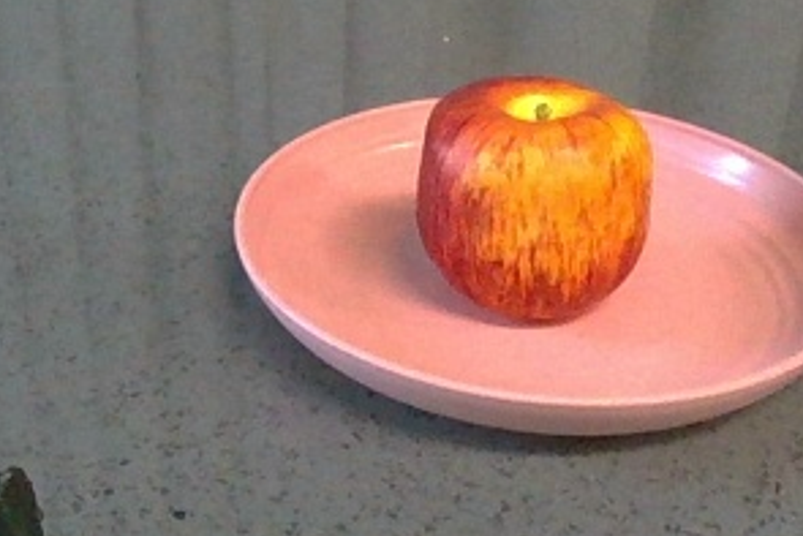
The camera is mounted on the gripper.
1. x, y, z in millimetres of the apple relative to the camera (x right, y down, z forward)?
(42, -16, 297)
